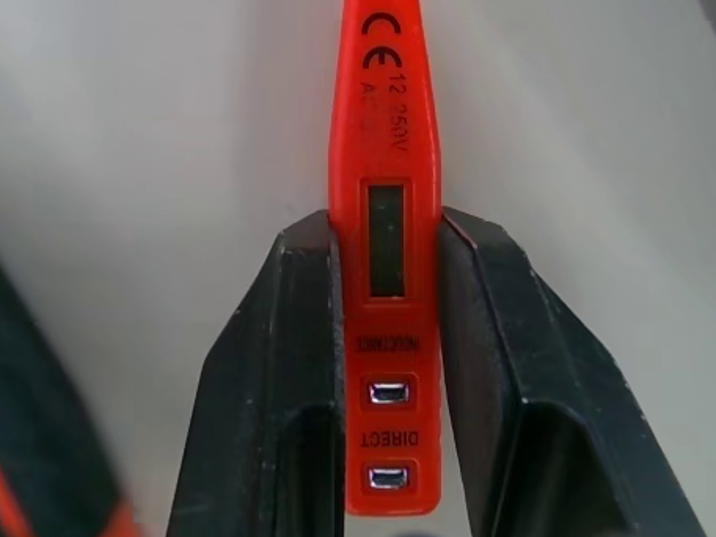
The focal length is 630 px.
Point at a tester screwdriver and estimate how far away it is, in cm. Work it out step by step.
Location: (382, 134)
Endpoints: (328, 170), (440, 170)
Span in pixels = 440 - 328 = 112 px
Physical span ≈ 1.6 cm
Distance from the camera = focal length · physical span / span in pixels = 630 · 1.6 / 112 = 9.0 cm
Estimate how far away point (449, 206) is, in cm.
10.2
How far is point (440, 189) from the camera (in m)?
0.090
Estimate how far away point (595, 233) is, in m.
0.106
